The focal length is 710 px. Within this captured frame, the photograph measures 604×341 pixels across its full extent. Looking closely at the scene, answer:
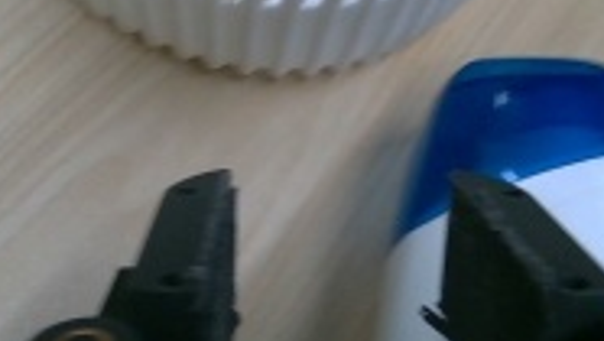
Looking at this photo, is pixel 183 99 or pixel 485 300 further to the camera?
pixel 183 99

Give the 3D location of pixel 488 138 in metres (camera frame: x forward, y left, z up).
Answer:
(0.128, -0.033, 0.006)

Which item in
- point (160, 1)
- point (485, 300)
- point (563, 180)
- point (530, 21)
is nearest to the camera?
point (485, 300)

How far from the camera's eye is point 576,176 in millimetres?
126

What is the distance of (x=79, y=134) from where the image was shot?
15.7 cm

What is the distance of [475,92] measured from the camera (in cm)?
14.1

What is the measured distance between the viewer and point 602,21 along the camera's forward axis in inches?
7.39

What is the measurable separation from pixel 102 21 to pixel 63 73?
1.7 cm

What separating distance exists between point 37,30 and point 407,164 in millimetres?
93

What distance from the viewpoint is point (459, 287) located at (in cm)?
9.5

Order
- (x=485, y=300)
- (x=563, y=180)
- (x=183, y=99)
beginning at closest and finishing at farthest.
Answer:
(x=485, y=300) → (x=563, y=180) → (x=183, y=99)

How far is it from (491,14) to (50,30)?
111mm

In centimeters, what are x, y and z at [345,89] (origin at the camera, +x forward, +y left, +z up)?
(17.0, -1.0, 1.9)

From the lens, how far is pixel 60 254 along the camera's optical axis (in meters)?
0.145

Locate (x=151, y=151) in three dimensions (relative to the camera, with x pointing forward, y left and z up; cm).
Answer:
(15.7, 3.4, 0.4)

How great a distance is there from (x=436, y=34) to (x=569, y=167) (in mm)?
64

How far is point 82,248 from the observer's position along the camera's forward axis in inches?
5.75

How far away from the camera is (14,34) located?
16.5 cm

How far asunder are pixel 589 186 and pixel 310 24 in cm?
6.2

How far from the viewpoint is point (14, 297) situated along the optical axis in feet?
0.460

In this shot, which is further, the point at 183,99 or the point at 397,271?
the point at 183,99

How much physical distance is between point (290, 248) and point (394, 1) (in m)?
0.055

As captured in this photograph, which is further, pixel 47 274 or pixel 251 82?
pixel 251 82
